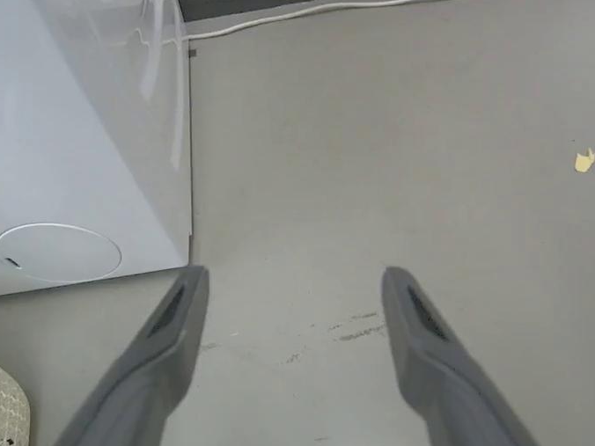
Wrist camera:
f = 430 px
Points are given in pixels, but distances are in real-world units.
How far is the point at x=174, y=374 away from the point at x=286, y=273?
0.432 meters

How much more distant from the viewpoint is the point at x=286, y=273 than the point at x=107, y=244?
0.097 meters

nearer the camera? the point at x=422, y=313 or the point at x=24, y=60
the point at x=422, y=313

Looking at this photo, what's the depth of the point at x=387, y=215?
0.548 meters

Next: depth of the point at x=34, y=349 minus depth of the point at x=174, y=374.
0.394 meters

What's the straight distance from the point at x=387, y=215 over to the point at x=24, y=60?
0.413 meters

Estimate the true distance between the point at x=107, y=244 and the point at x=422, y=313.
0.387 meters

